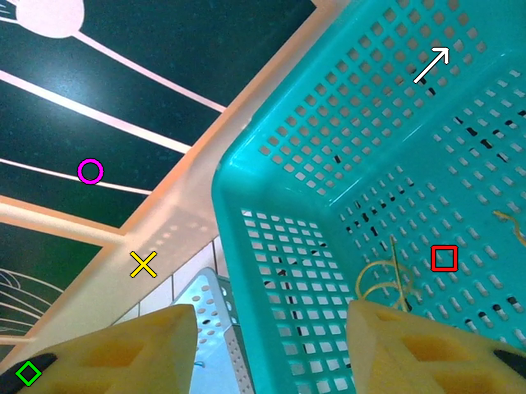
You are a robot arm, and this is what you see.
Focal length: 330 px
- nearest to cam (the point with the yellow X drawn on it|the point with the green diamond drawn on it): The point with the green diamond drawn on it
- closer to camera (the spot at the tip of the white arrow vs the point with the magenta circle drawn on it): The spot at the tip of the white arrow
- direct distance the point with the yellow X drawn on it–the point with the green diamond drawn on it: 41 cm
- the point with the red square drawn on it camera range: 22 cm
